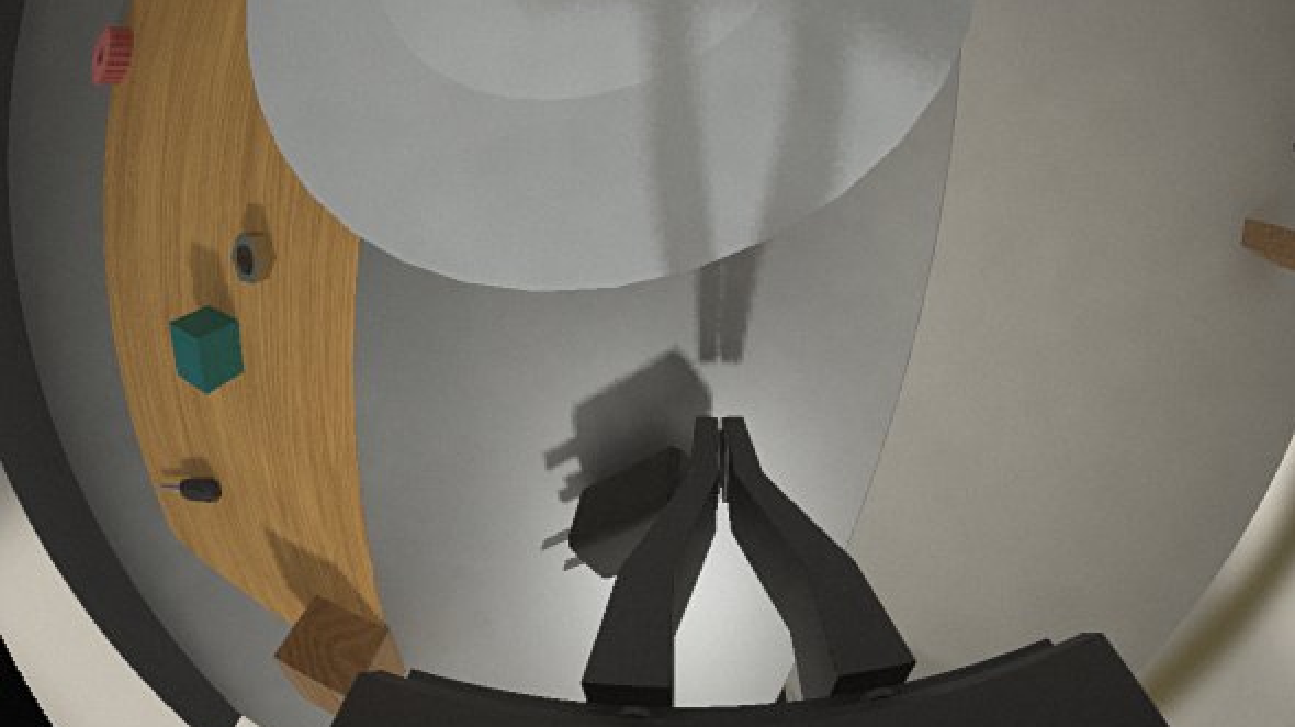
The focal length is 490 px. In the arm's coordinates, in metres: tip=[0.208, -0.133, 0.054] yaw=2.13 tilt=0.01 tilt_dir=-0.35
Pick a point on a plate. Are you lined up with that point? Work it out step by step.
Plate: pixel (606, 7)
Where the gripper would land: (714, 407)
Error right in the image ≈ -0.035 m
Error up in the image ≈ 0.131 m
Image right, in the arm's axes = (cos(yaw), sin(yaw)) = (cos(2.13), sin(2.13)) = (-0.531, 0.848)
Image up, in the arm's axes = (-sin(yaw), cos(yaw)) = (-0.848, -0.531)
Move = error right × image right + error up × image up = -0.035 × (-0.531, 0.848) + 0.131 × (-0.848, -0.531) = (-0.093, -0.099) m
New position = tip + move = (0.208, -0.133) + (-0.093, -0.099) = (0.115, -0.232) m
Distance to move = √((-0.093)² + (-0.099)²) = 0.136 m
Lined up (within 0.02 m)? 0.136 ≥ 0.02, so no
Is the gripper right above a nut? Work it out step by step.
Nut: pixel (260, 251)
Where the gripper would land: (714, 407)
Error right in the image ≈ -0.183 m
Error up in the image ≈ 0.059 m
Image right, in the arm's axes = (cos(yaw), sin(yaw)) = (cos(2.13), sin(2.13)) = (-0.531, 0.848)
Image up, in the arm's axes = (-sin(yaw), cos(yaw)) = (-0.848, -0.531)
Move = error right × image right + error up × image up = -0.183 × (-0.531, 0.848) + 0.059 × (-0.848, -0.531) = (0.047, -0.187) m
New position = tip + move = (0.208, -0.133) + (0.047, -0.187) = (0.255, -0.320) m
Distance to move = √(0.047² + (-0.187)²) = 0.193 m
Lined up (within 0.02 m)? 0.193 ≥ 0.02, so no
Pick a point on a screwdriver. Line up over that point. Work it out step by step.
Screwdriver: pixel (196, 488)
Where the gripper would land: (714, 407)
Error right in the image ≈ -0.321 m
Error up in the image ≈ -0.086 m
Image right, in the arm's axes = (cos(yaw), sin(yaw)) = (cos(2.13), sin(2.13)) = (-0.531, 0.848)
Image up, in the arm's axes = (-sin(yaw), cos(yaw)) = (-0.848, -0.531)
Move = error right × image right + error up × image up = -0.321 × (-0.531, 0.848) + (-0.086) × (-0.848, -0.531) = (0.243, -0.227) m
New position = tip + move = (0.208, -0.133) + (0.243, -0.227) = (0.451, -0.360) m
Distance to move = √(0.243² + (-0.227)²) = 0.333 m
Already lined up (within 0.02 m)? 0.333 ≥ 0.02, so no
